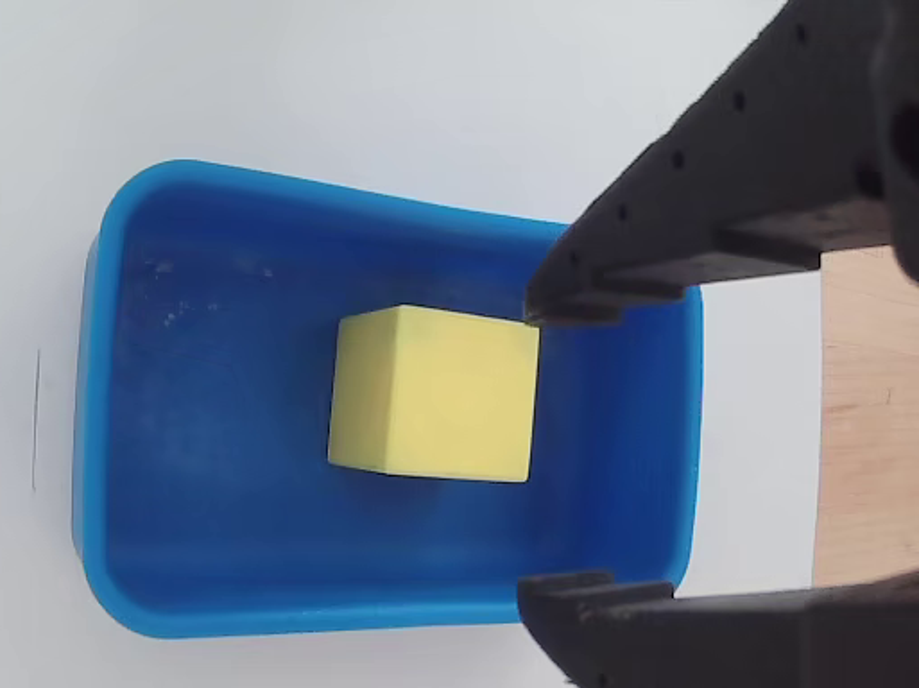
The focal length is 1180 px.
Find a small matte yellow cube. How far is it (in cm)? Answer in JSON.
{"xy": [430, 395], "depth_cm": 23.2}
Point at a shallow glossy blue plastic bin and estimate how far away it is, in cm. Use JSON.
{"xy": [142, 450], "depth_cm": 24.4}
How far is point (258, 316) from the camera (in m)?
0.253
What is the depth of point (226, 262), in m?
0.247
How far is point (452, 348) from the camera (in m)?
0.232
